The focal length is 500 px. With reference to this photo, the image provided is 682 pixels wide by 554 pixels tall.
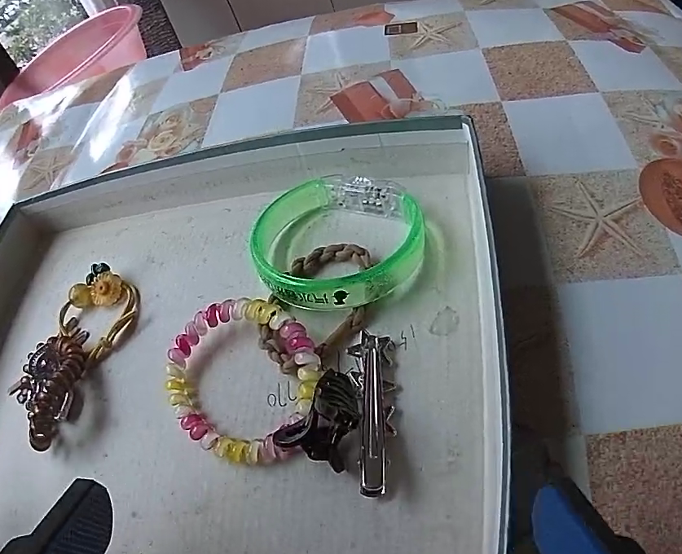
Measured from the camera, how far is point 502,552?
114mm

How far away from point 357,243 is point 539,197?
3.60 inches

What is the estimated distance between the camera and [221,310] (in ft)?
0.669

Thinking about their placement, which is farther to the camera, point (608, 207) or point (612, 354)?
point (608, 207)

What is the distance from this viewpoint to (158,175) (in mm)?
264

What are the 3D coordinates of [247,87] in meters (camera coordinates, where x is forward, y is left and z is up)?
(0.351, 0.068, 0.143)

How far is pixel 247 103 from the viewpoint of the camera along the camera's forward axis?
335 millimetres

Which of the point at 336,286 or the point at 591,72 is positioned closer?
the point at 336,286

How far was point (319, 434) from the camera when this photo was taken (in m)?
0.166

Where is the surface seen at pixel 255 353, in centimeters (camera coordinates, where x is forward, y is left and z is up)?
(20.5, 3.6, -3.2)

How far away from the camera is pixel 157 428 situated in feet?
0.640

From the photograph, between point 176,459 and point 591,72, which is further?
point 591,72

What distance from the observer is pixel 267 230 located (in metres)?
0.227

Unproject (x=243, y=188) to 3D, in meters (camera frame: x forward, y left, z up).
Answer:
(0.267, 0.053, 0.049)

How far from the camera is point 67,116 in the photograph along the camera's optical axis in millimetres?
420

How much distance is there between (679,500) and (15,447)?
0.298 m

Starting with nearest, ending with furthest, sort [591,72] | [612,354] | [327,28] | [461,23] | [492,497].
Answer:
[492,497], [612,354], [591,72], [461,23], [327,28]

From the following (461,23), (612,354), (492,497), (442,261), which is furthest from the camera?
(461,23)

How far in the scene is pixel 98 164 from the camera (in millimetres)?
346

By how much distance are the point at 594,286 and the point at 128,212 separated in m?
0.258

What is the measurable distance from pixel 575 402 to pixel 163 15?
1.422m

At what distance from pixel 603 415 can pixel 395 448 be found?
0.258 feet

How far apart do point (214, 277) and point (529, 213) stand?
0.153 meters
